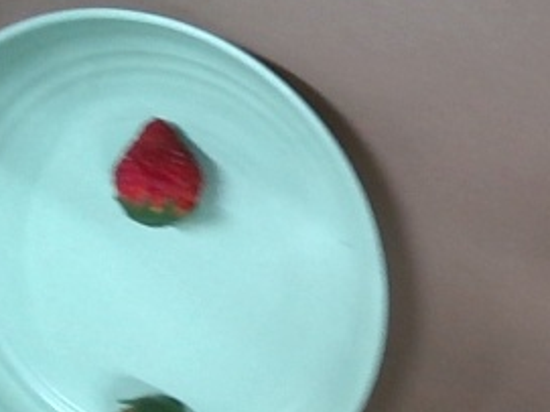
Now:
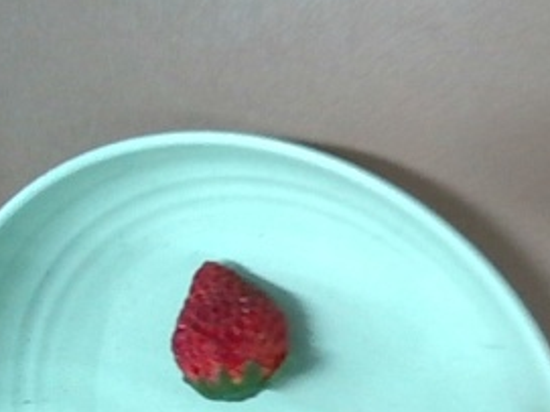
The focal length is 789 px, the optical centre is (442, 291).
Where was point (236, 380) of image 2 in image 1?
[154, 209]
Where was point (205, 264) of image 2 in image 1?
[156, 120]
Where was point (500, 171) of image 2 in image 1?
[389, 123]
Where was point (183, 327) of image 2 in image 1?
[127, 159]
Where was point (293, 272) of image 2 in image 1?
[218, 147]
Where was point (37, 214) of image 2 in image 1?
[36, 39]
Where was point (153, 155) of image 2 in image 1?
[141, 27]
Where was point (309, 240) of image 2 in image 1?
[238, 127]
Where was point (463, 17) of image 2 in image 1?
[396, 6]
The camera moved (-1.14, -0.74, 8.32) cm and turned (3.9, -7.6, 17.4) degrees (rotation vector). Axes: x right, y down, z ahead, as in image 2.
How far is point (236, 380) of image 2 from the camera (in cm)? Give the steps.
In image 1: (154, 209)
Lens distortion: small
With the camera's turn undone = (154, 209) rotated by (-3.9, 7.6, -17.4) degrees = (264, 335)
Disparity in y = 335 - 380 = -45 px
Pixels from centre = 335 - 291 = 44 px
Depth = (focal length * move down - pixels from centre * move ahead) / disparity = (789 * (-0.74) - 44 * 8.32) / (-45) = (-583.86 - 366.08) / (-45) = -949.94 / (-45) = 21.1 cm
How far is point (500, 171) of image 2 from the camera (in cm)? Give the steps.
In image 1: (389, 123)
Lens distortion: small
With the camera's turn undone = (389, 123) rotated by (-3.9, 7.6, -17.4) degrees = (453, 186)
Disparity in x = 453 - 500 = -47 px
Pixels from centre = 453 - 442 = 11 px
Depth = (focal length * move right - pixels from centre * move ahead) / disparity = (789 * (-1.14) - 11 * 8.32) / (-47) = (-899.46 - 91.52) / (-47) = -990.98 / (-47) = 21.1 cm
